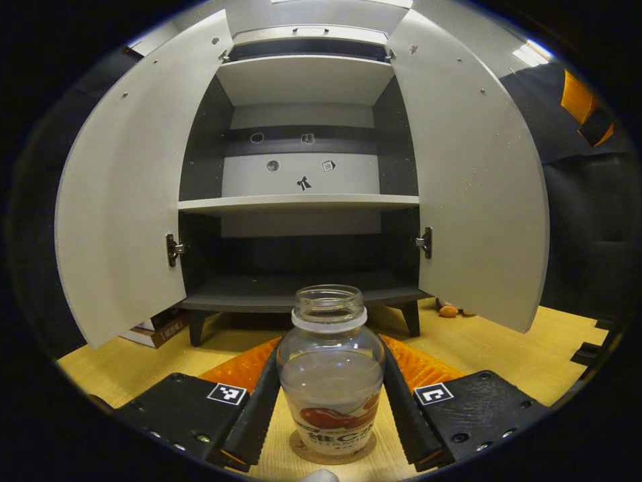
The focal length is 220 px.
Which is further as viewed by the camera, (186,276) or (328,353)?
(186,276)

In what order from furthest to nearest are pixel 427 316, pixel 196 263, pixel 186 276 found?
pixel 427 316, pixel 196 263, pixel 186 276

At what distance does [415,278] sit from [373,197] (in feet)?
0.670

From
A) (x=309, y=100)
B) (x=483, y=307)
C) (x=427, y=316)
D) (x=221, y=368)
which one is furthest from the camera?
(x=309, y=100)

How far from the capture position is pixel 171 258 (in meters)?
0.300

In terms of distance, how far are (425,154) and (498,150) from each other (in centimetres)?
17.4

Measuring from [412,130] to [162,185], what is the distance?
1.564 ft

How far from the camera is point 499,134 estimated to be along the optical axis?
0.158 m

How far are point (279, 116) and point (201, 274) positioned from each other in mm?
570

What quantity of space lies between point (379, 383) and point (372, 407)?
1.04 inches

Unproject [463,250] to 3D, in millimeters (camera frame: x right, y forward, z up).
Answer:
(204, 263, -15)

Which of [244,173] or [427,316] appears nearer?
[427,316]

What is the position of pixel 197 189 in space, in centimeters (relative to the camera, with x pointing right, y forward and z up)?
(-28.3, 42.4, 13.4)

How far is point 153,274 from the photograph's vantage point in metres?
0.248

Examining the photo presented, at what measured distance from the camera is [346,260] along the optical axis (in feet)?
2.081

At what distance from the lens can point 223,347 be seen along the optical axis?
38.6 cm

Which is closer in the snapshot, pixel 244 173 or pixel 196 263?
pixel 196 263

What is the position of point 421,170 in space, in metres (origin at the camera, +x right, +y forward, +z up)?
(0.186, 0.356, 0.153)

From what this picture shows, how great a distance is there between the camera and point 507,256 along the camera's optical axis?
0.181m

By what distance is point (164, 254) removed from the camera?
0.923ft

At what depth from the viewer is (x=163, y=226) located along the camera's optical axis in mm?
282

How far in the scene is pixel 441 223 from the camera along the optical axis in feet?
1.032

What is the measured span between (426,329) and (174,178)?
24.79 inches
